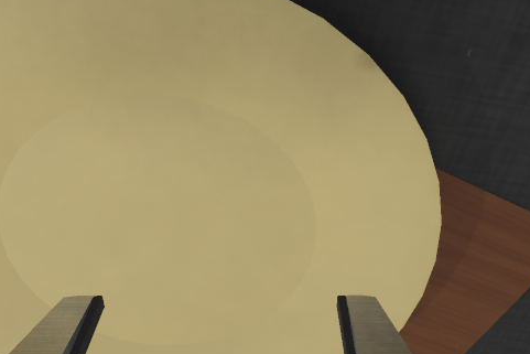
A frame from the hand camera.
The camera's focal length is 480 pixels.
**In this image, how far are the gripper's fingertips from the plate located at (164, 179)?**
8cm

